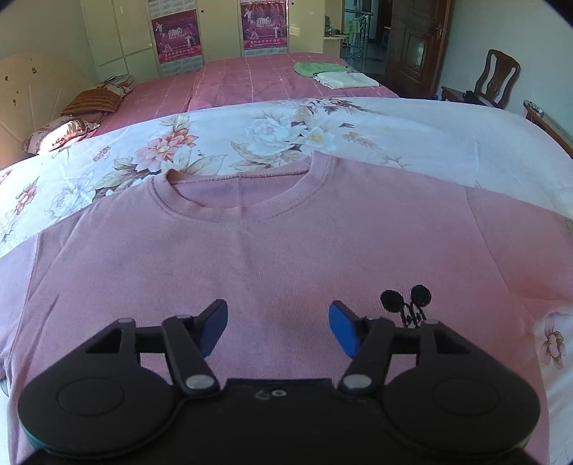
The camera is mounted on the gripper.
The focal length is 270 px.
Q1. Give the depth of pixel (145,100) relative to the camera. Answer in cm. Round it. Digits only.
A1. 129

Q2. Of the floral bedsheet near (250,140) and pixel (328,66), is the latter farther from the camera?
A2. yes

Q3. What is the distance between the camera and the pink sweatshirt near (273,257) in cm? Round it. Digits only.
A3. 22

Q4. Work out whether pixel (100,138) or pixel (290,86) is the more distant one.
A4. pixel (290,86)

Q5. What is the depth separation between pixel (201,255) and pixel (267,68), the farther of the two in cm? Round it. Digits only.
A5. 110

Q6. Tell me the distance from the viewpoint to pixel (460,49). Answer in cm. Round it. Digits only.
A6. 166

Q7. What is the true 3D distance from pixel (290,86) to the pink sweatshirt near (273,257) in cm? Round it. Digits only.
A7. 114

